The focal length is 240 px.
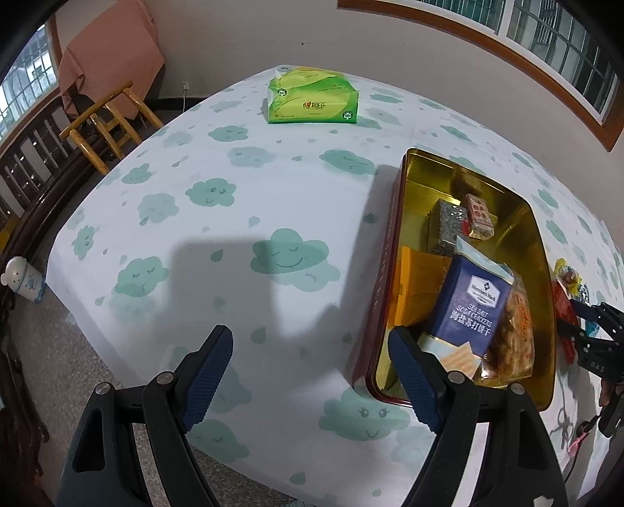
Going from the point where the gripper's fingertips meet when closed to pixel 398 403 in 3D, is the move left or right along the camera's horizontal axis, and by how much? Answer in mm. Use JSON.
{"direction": "right", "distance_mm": 49}

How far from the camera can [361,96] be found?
0.384 metres

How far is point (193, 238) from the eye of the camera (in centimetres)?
21.5

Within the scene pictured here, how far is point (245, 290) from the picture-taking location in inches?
7.53

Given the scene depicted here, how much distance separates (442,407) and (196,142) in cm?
39.5

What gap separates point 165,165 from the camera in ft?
0.901

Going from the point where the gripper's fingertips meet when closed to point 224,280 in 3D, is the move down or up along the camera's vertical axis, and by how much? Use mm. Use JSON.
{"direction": "up", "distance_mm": 22}

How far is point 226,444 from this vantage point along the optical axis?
0.432 feet

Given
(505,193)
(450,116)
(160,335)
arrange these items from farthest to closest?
(450,116) → (505,193) → (160,335)

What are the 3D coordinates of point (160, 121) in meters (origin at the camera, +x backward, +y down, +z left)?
(-0.757, -0.625, 0.656)

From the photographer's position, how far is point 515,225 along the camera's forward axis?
0.217m

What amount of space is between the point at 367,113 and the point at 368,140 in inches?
3.82

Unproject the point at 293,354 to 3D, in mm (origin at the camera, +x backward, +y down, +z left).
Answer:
(-168, 65, 13)

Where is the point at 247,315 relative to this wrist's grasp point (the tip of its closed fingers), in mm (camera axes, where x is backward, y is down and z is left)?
(-50, 5, 49)

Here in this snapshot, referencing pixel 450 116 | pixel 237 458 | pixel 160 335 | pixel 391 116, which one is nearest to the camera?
pixel 237 458

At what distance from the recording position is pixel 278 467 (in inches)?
4.93

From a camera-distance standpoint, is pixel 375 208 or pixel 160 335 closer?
pixel 160 335

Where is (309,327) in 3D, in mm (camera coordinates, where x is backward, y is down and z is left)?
(-178, 47, 1)

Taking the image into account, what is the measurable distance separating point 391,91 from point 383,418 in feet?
1.935

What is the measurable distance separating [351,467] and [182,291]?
198 millimetres

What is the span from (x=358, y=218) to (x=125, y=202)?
29.7cm

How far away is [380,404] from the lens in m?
0.150

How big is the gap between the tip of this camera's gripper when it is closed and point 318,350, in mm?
49

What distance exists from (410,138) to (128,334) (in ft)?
1.426

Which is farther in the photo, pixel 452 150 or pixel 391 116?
pixel 391 116

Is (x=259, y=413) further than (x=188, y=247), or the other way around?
(x=188, y=247)

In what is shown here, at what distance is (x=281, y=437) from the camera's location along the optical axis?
0.137m
